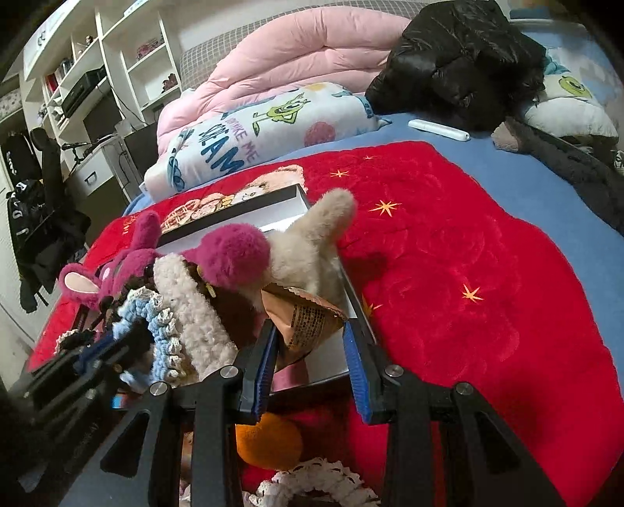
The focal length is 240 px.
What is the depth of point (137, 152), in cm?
84.0
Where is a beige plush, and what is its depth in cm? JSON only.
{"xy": [312, 249], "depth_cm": 14.4}
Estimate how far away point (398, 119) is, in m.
0.55
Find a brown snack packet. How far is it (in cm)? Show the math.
Position in the image: (308, 323)
Edges: (276, 327), (344, 312)
Span in pixels = √((344 - 276)² + (327 - 312)²) = 70 px
Actual span ≈ 3.5 cm
Depth = focal length × actual span / span in pixels = 240 × 3.5 / 70 = 12.0 cm
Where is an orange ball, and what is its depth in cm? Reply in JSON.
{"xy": [269, 441], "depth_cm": 9.4}
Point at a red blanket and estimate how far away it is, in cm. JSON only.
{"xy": [448, 254], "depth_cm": 17.7}
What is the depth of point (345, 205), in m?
0.15
